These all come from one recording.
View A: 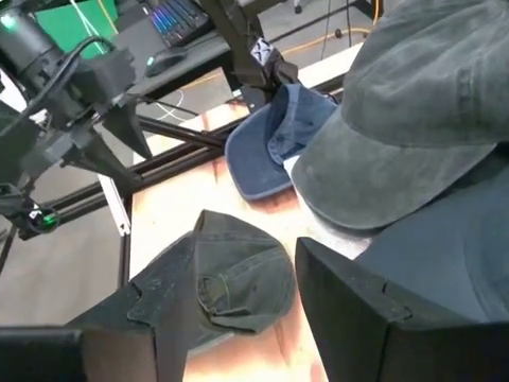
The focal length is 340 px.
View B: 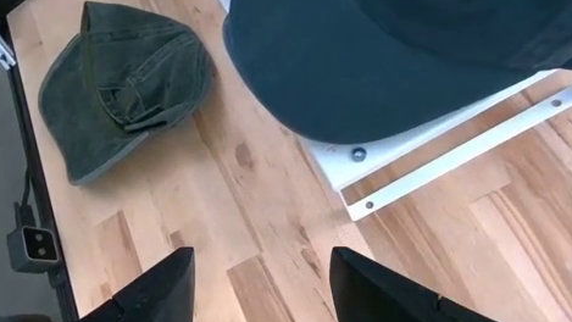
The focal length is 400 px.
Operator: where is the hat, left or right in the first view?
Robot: Right
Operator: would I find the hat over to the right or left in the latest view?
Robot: Left
